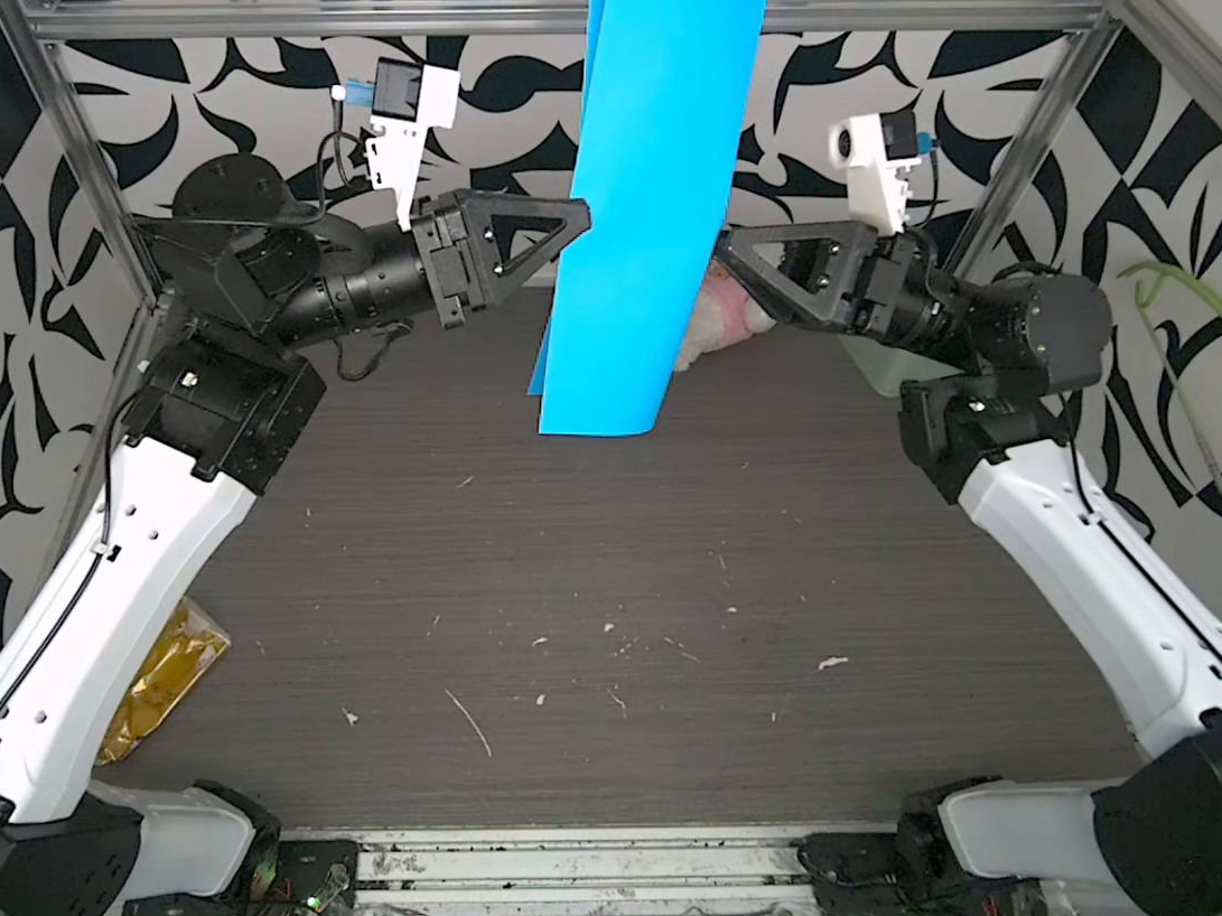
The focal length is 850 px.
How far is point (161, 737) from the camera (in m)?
0.835
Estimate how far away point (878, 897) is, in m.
0.743
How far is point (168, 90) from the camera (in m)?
1.018
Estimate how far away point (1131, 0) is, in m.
0.892
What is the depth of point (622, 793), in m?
0.810
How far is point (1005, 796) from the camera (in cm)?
60.4
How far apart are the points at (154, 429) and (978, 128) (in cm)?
105.0
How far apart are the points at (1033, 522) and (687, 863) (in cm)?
46.7
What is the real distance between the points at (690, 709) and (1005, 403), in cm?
46.3
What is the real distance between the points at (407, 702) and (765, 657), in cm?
37.4
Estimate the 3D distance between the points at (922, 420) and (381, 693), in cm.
59.1
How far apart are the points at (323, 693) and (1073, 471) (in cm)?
70.0
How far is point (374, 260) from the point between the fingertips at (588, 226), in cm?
12.9
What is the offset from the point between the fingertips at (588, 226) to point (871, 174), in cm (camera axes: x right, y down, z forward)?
18.2, -3.8, 3.0
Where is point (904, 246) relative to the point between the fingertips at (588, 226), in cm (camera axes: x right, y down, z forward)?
18.9, 1.2, 0.0
